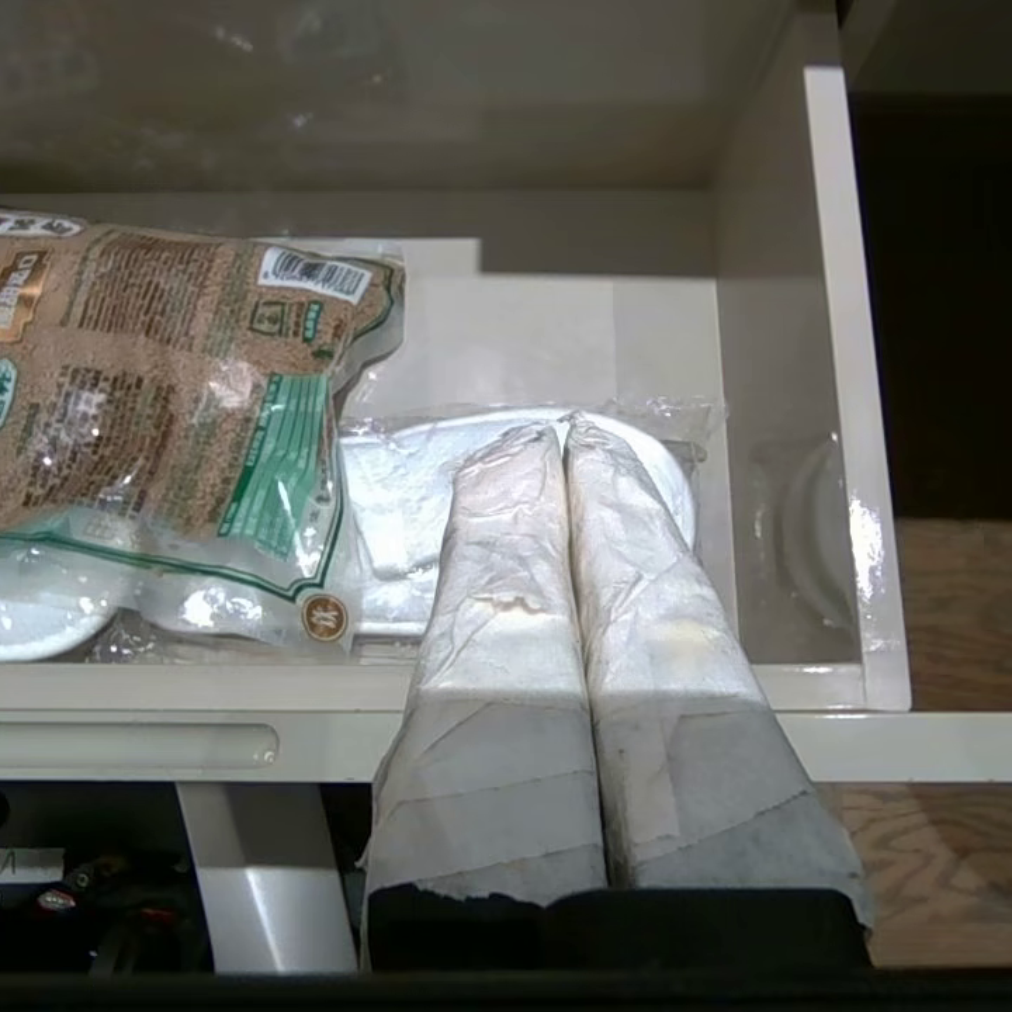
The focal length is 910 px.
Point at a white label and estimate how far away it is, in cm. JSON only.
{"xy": [331, 279], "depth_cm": 44.7}
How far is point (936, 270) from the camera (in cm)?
92.8
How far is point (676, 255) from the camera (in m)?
0.490
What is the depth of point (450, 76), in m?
0.404
